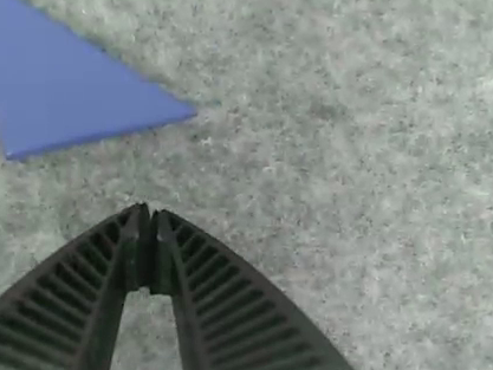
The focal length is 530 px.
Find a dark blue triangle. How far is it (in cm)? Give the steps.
Position in the image: (60, 93)
Edges: (5, 154), (79, 36)
Apparent span = sqrt((79 - 5)^2 + (154 - 36)^2) = 139 px
Physical span ≈ 3.3 cm
Depth = focal length * physical span / apparent span = 530 * 3.3 / 139 = 12.6 cm
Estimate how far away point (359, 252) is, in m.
0.146
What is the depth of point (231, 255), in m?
0.108
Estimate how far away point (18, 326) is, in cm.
9.0
